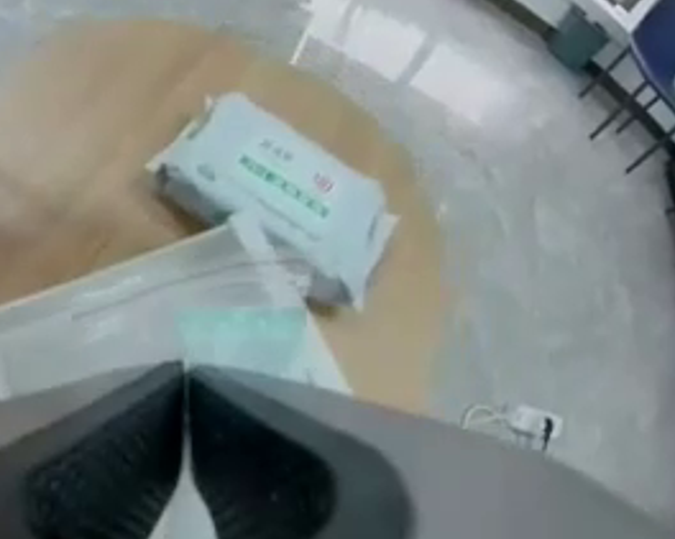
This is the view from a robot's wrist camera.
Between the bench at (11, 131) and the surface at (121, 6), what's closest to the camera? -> The bench at (11, 131).
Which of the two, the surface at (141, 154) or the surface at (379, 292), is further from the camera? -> The surface at (379, 292).
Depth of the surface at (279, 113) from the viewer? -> Approximately 40.1 cm.
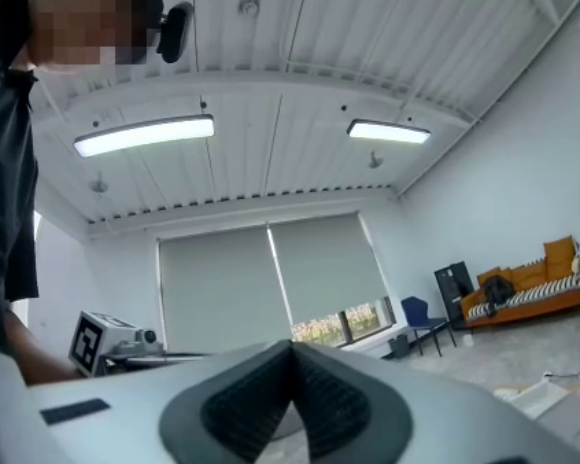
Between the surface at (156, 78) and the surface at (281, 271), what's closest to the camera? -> The surface at (156, 78).
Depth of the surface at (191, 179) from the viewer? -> Approximately 254.3 cm.
